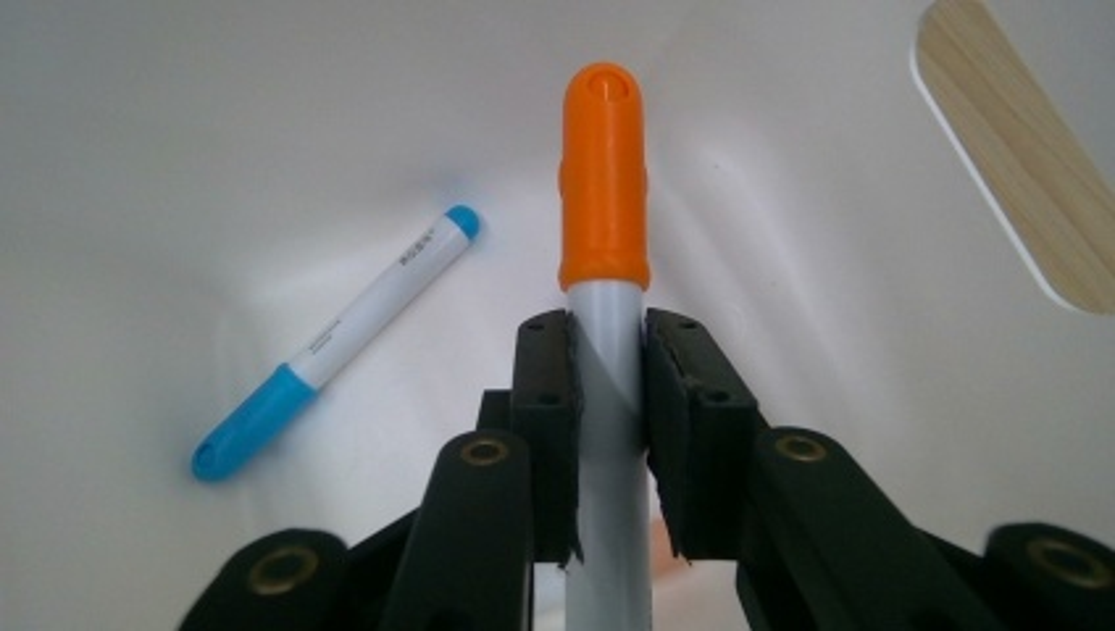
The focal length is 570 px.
Prompt: Jaw opening for the blue marker at [335, 340]? [mm]
Response: 15 mm.

Prompt: Based on this photo, what's the distance between the orange marker at [606, 185] and the blue marker at [335, 340]?
[a] 140 mm [b] 1298 mm [c] 618 mm [d] 294 mm
Response: a

Prompt: The blue marker at [335, 340] — how long is it?
[a] 278 mm [b] 136 mm [c] 194 mm
Response: b

Prompt: Which is nearest the camera out of the blue marker at [335, 340] and the orange marker at [606, 185]?
[a] the blue marker [b] the orange marker
Response: b

